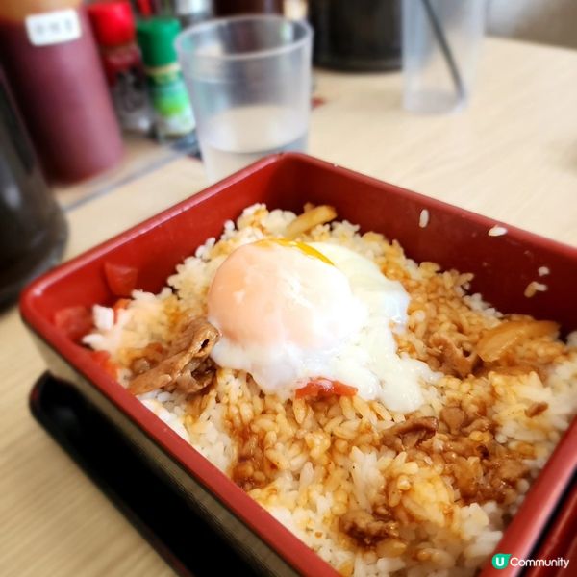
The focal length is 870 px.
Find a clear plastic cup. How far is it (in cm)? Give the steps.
Pixel: (247, 87)
Edges: (241, 166), (251, 14)
Span in pixels = sqrt((251 - 241)**2 + (166 - 14)**2) = 152 px
Real span ~ 8.2 cm
Depth = focal length * real span / span in pixels = 870 * 8.2 / 152 = 46.9 cm
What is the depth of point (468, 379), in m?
0.327
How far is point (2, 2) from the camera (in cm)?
43.8
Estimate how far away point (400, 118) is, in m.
0.546
